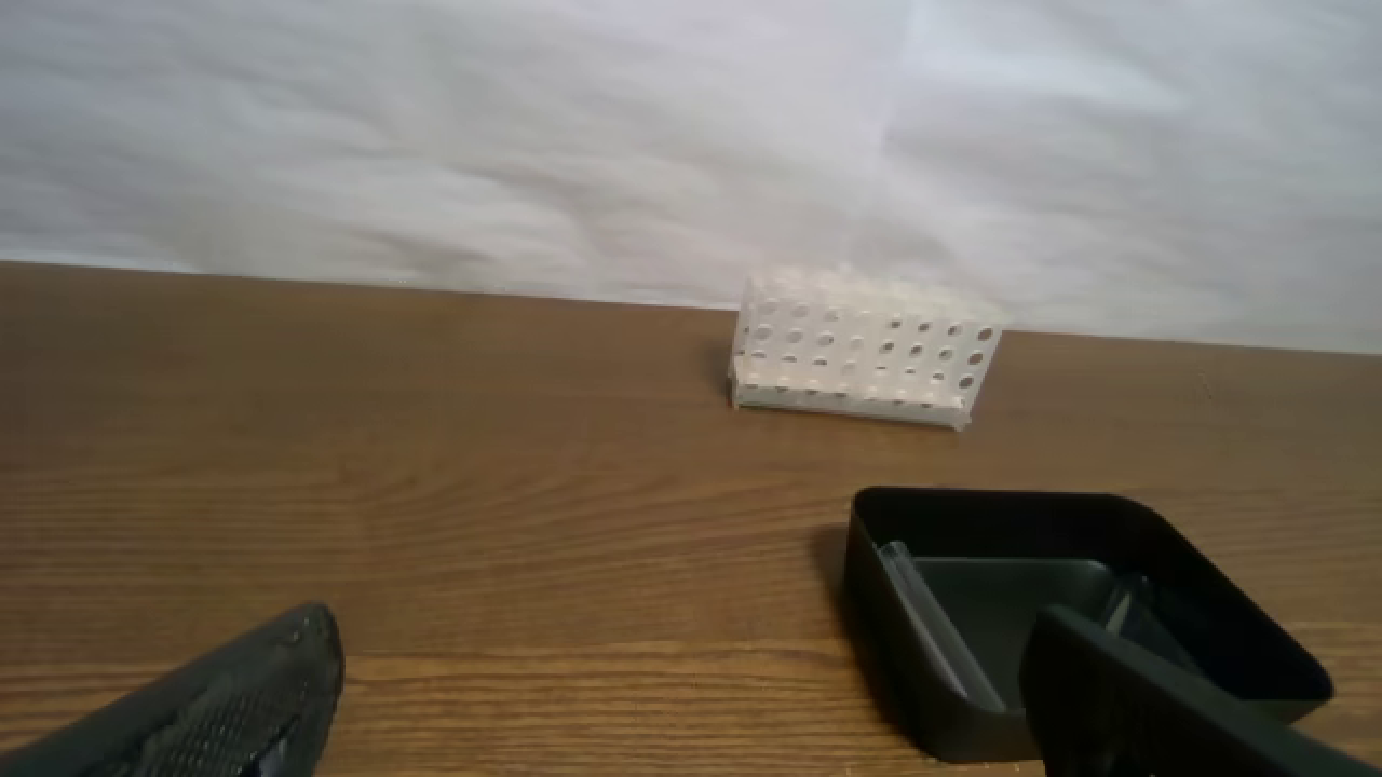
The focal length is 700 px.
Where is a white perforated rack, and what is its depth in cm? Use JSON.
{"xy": [856, 346], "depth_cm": 48.8}
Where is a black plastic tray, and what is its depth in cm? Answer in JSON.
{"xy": [966, 557], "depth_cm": 38.9}
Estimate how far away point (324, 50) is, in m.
0.514
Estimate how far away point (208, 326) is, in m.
0.511
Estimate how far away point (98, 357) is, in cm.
45.9
